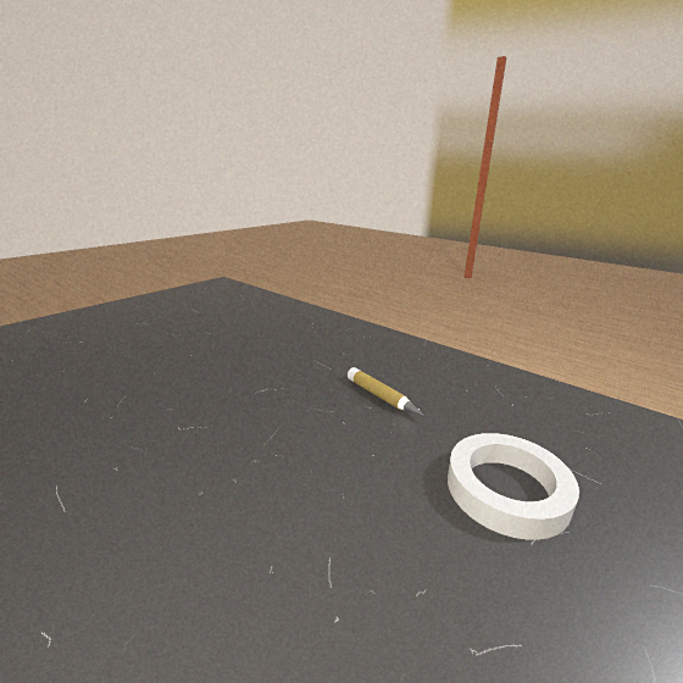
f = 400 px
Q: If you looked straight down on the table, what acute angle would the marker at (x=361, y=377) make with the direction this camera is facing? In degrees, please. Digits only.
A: 40
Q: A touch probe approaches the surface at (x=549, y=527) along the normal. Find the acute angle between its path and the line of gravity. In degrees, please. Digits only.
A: 90
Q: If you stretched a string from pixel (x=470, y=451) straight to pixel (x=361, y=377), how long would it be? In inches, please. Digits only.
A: 7.4
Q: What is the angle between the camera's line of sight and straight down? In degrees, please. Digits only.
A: 66
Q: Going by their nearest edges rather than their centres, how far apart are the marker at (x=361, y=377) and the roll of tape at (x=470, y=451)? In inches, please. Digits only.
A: 2.7
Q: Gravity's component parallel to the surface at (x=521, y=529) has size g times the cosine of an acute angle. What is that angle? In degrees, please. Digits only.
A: 0
